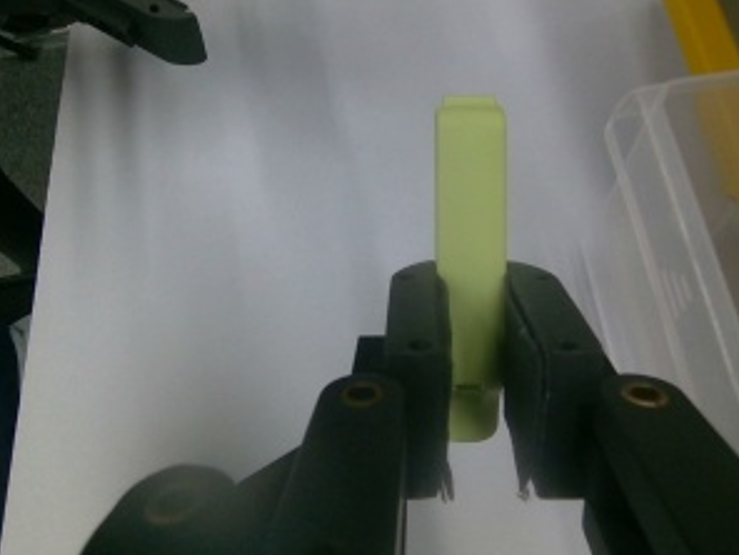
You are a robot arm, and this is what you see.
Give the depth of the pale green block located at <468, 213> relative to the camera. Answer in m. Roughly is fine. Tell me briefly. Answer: The distance between the lens and the pale green block located at <468, 213> is 0.09 m.
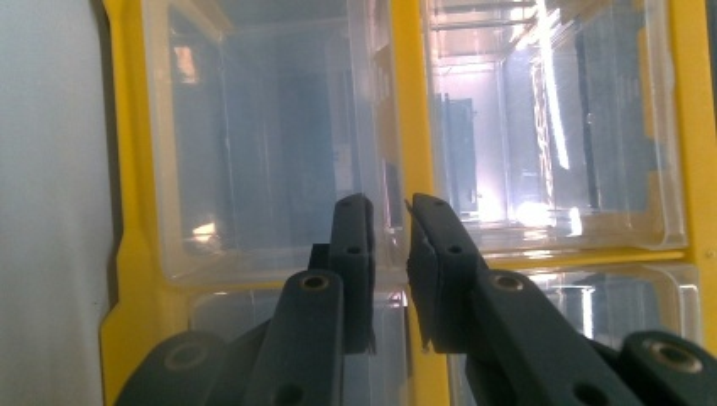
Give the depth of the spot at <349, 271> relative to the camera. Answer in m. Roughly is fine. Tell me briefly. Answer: The distance between the lens and the spot at <349, 271> is 0.08 m.
